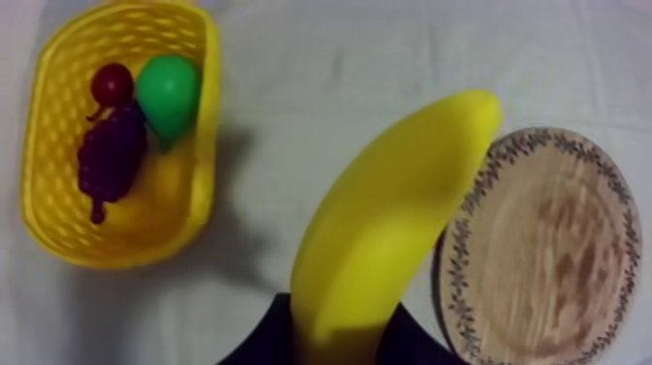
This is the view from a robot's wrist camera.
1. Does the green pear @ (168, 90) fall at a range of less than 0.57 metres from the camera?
Yes
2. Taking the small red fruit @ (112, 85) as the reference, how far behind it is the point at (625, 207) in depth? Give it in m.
0.069 metres
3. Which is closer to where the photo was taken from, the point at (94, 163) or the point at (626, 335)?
The point at (94, 163)
